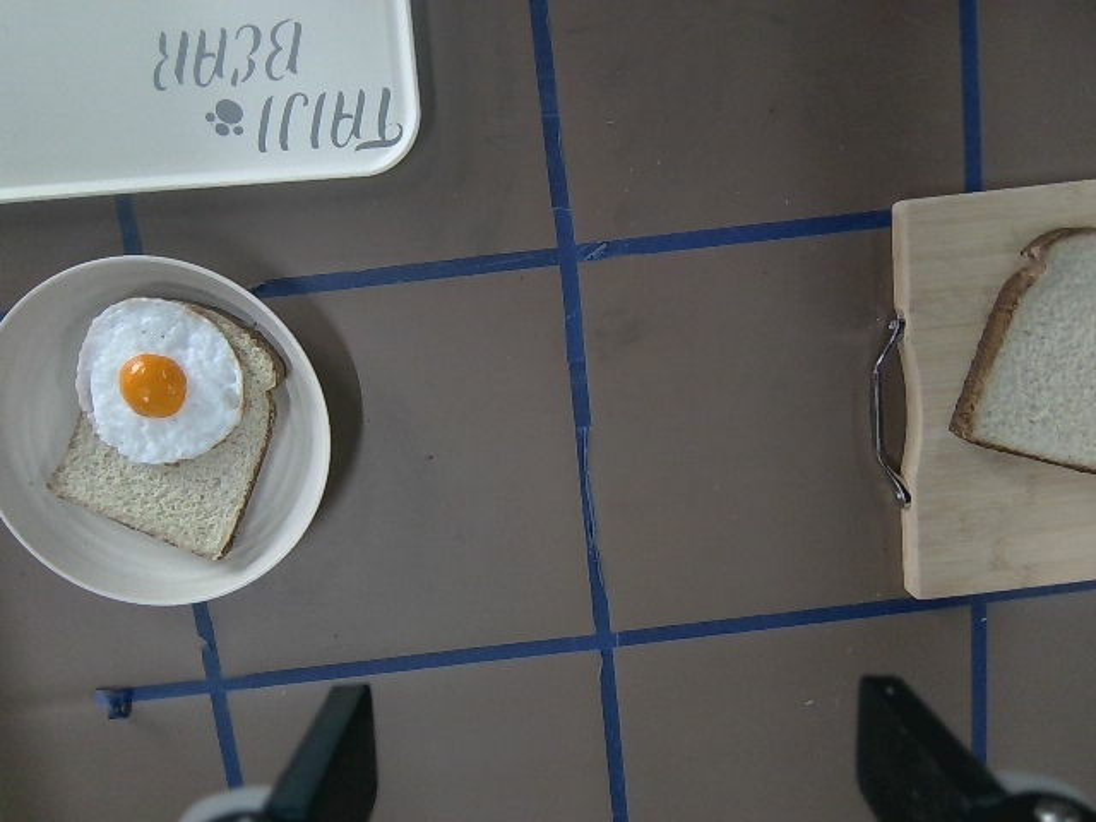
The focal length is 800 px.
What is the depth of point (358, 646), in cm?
49.3
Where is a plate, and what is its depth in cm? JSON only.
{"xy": [112, 560], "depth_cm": 46.7}
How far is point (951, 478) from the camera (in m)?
0.470
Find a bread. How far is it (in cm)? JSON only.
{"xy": [189, 504], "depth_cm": 45.7}
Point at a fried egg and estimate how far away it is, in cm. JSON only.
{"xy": [158, 369], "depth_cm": 43.4}
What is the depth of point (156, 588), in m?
0.464
